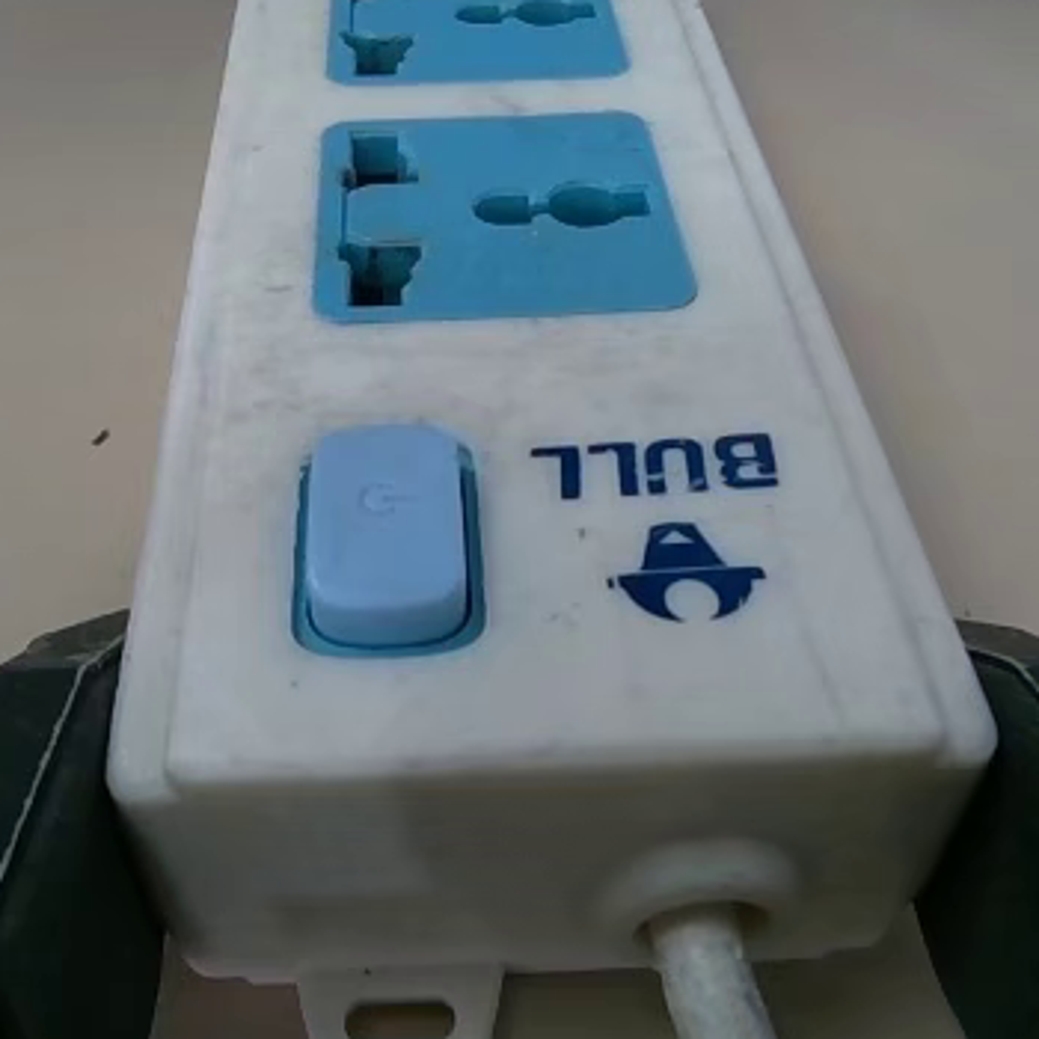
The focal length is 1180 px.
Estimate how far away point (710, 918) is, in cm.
7.8
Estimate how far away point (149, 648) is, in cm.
7.6
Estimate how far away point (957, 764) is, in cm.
7.0
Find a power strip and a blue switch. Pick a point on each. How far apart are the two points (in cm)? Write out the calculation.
Power strip: pixel (544, 636), depth ≈ 7.5 cm
Blue switch: pixel (387, 515), depth ≈ 7.8 cm
Difference across the image ≈ 1.3 cm
Depth difference = 7.8 - 7.5 = 0.3 cm
Total distance = sqrt(difference across the image^2 + depth difference^2) = sqrt(1.3^2 + 0.3^2) = 1.3 cm
